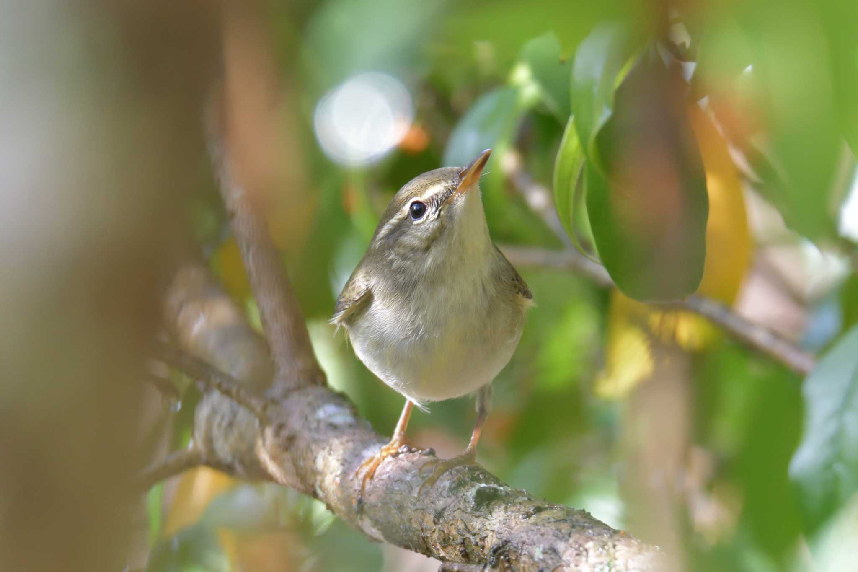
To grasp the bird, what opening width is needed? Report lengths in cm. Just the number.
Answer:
4.9
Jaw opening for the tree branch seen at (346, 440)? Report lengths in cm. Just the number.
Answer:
2.0
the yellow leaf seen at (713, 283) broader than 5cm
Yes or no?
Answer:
no
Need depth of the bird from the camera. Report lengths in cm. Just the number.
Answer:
29.7
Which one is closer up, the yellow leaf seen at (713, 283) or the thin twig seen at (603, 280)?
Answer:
yellow leaf
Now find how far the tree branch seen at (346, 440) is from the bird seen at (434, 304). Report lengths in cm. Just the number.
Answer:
4.3
